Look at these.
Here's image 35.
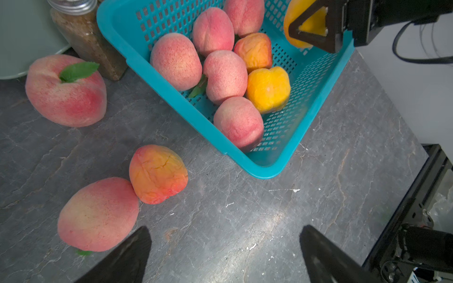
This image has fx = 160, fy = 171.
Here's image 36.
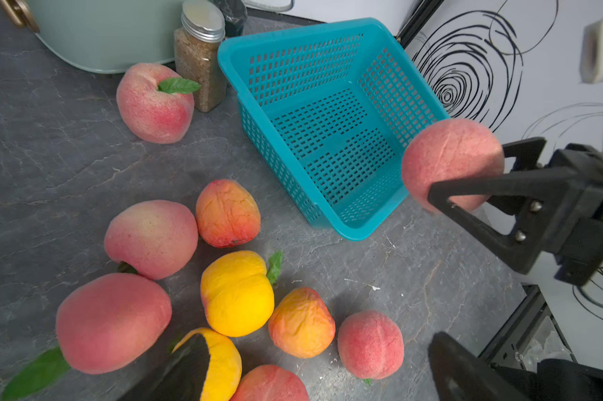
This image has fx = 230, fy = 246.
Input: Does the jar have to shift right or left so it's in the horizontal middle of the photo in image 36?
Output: Right
